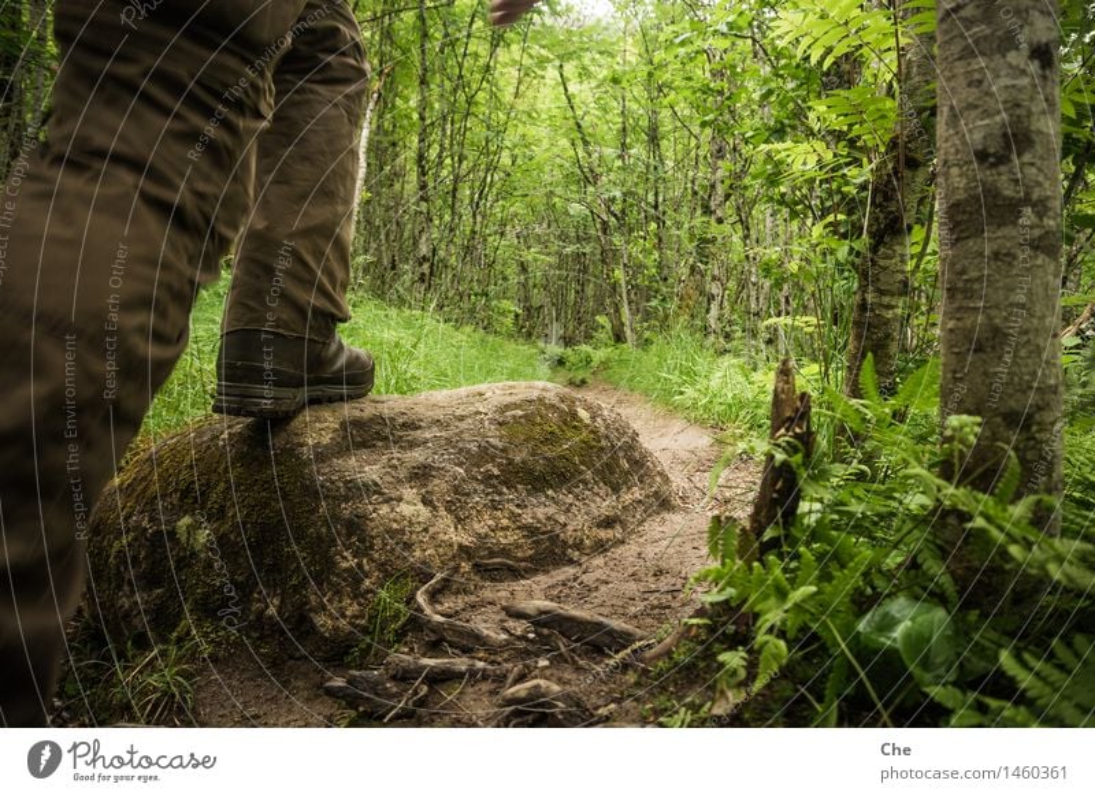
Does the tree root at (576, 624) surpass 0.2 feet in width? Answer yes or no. no
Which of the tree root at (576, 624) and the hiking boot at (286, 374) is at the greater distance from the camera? The hiking boot is further.
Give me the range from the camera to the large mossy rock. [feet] Its depth is about 4.2 feet.
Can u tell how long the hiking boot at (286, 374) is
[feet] 1.0 feet or so.
